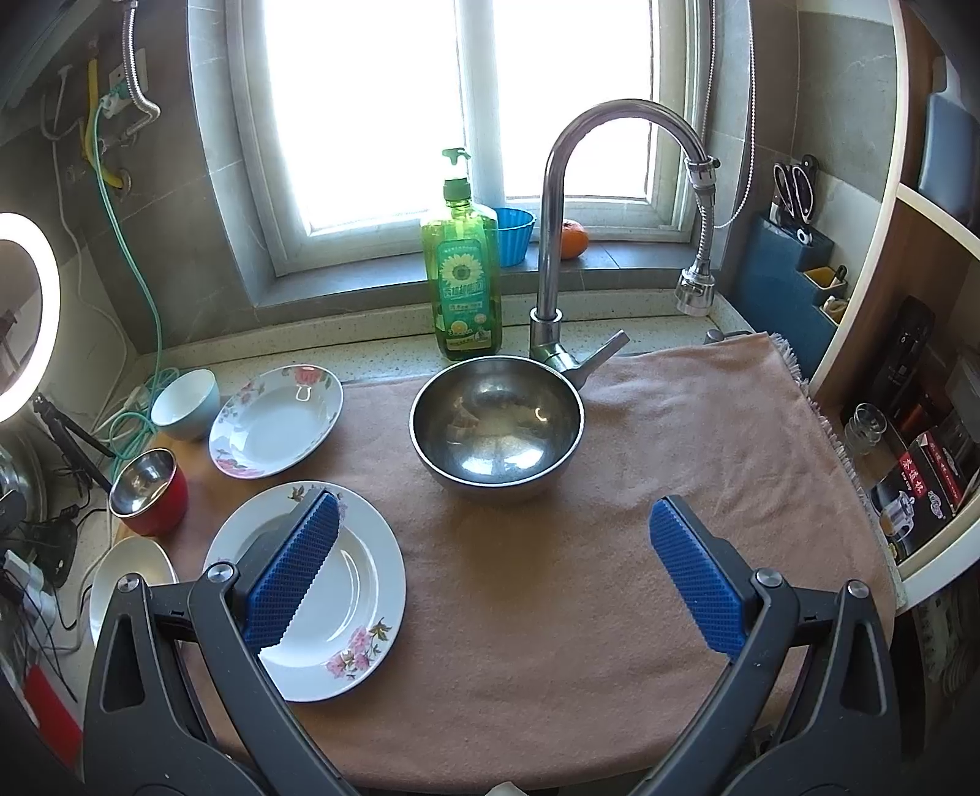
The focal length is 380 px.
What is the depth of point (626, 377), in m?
0.435
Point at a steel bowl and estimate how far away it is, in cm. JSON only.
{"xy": [495, 427], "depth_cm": 34.2}
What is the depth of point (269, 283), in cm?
57.4
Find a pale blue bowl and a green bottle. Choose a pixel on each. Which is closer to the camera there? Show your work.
Pale blue bowl: at (512, 239), depth ≈ 51.7 cm
Green bottle: at (460, 230), depth ≈ 39.9 cm
Compare the depths: 39.9 < 51.7
Answer: green bottle
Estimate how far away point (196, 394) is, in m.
0.402
